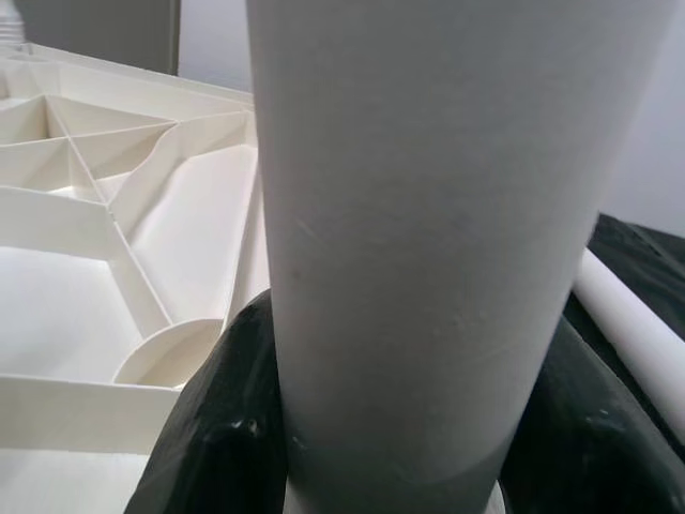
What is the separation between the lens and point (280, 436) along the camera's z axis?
61mm

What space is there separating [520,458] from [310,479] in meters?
0.030

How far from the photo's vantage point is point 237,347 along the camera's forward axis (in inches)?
2.47

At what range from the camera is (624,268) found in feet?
1.250

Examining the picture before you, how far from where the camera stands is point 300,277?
0.052m

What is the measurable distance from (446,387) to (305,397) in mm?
19

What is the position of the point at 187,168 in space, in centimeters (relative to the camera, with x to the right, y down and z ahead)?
(-11.2, -5.9, 31.4)

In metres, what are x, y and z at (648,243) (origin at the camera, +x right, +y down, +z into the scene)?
(0.325, -0.006, 0.453)

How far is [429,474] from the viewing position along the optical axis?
2.22 inches

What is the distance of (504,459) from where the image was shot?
0.204 ft

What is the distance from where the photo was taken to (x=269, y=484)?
57mm

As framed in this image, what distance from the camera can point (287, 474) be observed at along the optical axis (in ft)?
0.215

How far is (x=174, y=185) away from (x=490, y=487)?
274 mm

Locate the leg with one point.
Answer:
(429, 236)
